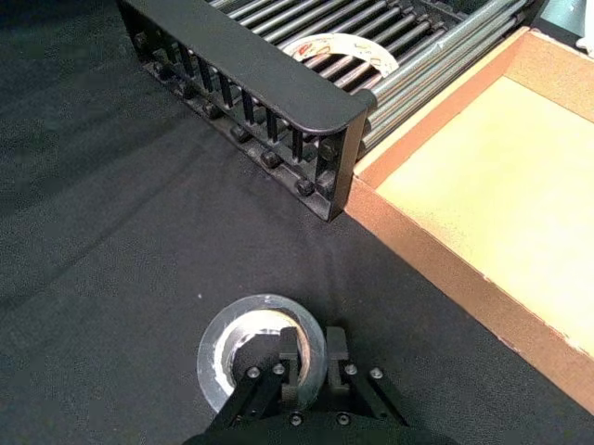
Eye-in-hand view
Operator: Nearer to camera: the spot at pixel column 264, row 245, or the roll @ column 211, row 358?
1. the roll @ column 211, row 358
2. the spot at pixel column 264, row 245
Robot: 1.
Operator: Q: distance between the spot at pixel column 381, row 259 and the roll @ column 211, row 358?
1. 4.3 inches
2. 8.1 inches
Robot: 1.
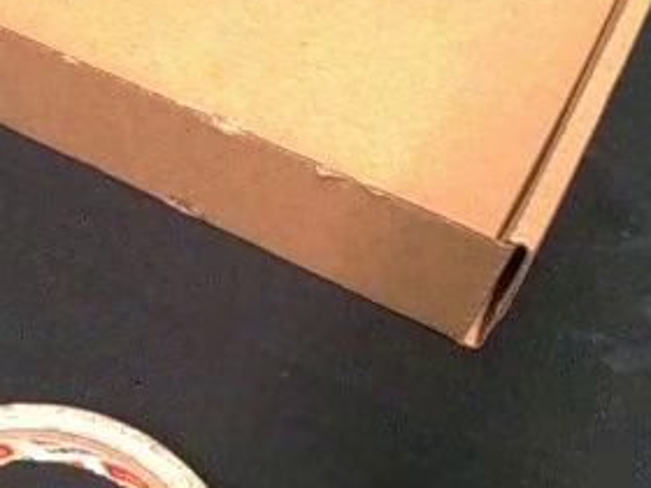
Operator: Nearer to camera: the spot at pixel column 617, row 412, or the spot at pixel column 605, row 33?
1. the spot at pixel column 617, row 412
2. the spot at pixel column 605, row 33
Robot: 1.
Operator: Q: distance between the spot at pixel column 617, row 412 and the spot at pixel column 175, row 217?
1. 4.5 inches
2. 2.9 inches
3. 6.9 inches
4. 1.9 inches
Robot: 1.
